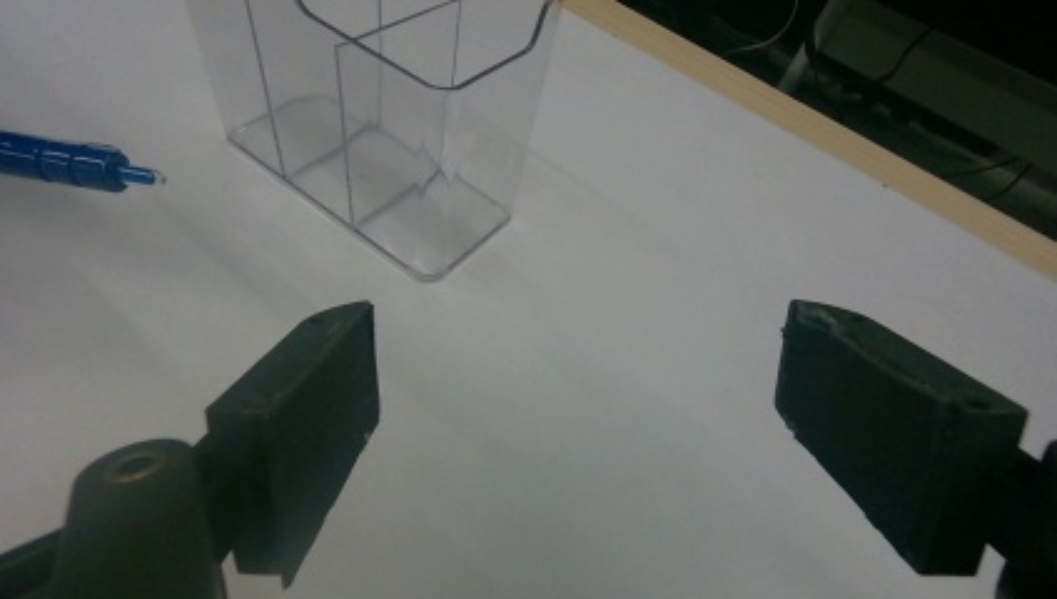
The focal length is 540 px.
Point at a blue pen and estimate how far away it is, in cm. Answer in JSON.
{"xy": [83, 165], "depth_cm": 14.6}
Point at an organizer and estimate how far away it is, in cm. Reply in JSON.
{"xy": [375, 93], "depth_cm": 16.5}
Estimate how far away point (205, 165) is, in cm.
23.5
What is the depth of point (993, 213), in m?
0.365
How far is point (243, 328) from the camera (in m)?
0.190
